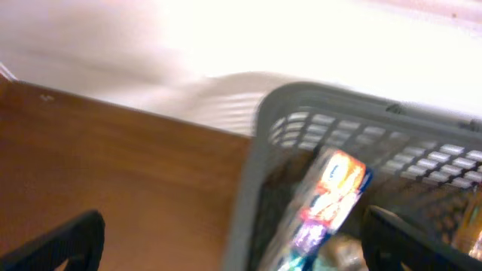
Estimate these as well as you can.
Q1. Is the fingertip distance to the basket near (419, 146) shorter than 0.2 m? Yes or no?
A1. no

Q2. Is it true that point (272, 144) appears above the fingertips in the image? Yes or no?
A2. yes

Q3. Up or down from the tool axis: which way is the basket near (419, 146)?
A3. down

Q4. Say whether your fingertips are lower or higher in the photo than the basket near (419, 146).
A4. lower

